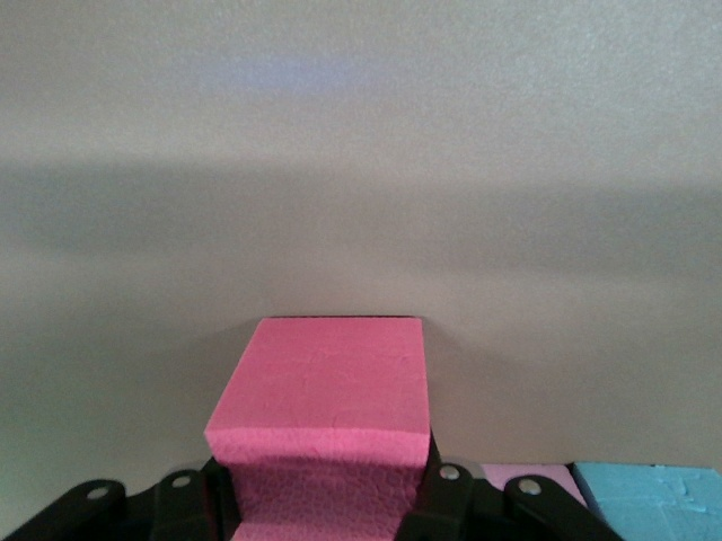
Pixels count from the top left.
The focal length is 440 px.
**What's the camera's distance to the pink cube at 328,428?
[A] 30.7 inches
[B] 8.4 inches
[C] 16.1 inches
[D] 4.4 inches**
D

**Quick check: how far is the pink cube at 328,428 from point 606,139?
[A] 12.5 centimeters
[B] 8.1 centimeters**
A

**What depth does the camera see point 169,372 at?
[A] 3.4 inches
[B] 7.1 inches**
B

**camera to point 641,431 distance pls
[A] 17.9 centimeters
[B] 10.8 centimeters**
A

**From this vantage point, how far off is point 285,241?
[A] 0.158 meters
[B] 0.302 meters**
A

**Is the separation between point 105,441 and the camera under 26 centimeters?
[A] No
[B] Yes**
B

